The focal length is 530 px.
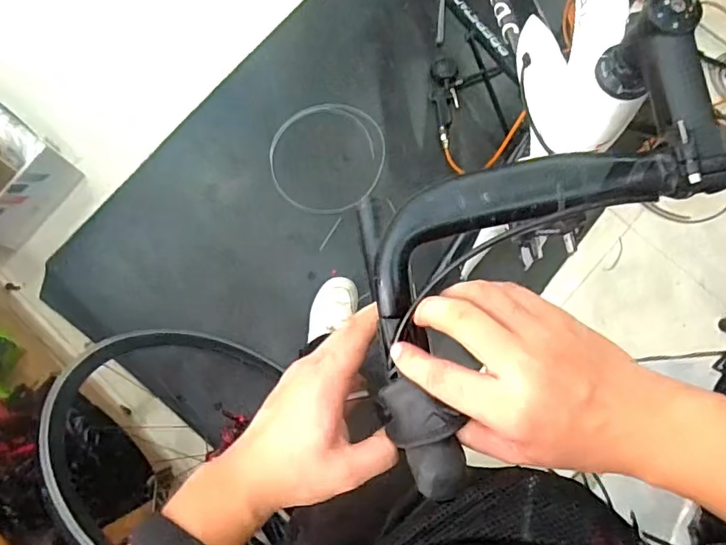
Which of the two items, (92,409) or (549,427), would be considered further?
(92,409)

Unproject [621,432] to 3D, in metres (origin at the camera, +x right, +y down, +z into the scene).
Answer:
(0.131, 0.081, 0.270)

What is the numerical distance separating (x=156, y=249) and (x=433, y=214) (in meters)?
1.266

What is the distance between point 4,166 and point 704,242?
69.32 inches

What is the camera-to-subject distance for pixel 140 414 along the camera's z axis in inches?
51.44

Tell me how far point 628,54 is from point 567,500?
32.5cm

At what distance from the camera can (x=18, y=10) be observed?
5.200 ft

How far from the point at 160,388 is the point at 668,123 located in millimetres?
1157

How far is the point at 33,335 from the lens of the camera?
128.8 cm

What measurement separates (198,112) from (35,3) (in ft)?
1.991

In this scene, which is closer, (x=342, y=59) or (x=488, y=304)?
(x=488, y=304)

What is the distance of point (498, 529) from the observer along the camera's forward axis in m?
0.372

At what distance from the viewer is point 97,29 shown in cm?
169.2

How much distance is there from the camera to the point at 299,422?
0.336 m

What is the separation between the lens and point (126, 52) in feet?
5.635

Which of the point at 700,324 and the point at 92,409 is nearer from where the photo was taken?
the point at 92,409

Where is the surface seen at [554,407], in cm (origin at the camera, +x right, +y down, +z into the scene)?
(9.6, 6.8, 26.7)

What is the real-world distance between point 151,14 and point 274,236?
3.080 feet

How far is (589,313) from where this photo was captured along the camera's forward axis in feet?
4.492

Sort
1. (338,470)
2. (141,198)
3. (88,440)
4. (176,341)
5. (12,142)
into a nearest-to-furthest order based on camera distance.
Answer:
(338,470), (88,440), (176,341), (12,142), (141,198)

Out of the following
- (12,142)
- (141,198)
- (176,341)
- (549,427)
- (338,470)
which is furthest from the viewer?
(141,198)

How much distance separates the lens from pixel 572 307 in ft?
4.509

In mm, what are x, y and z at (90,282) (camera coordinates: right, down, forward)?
(-734, 26, 1432)
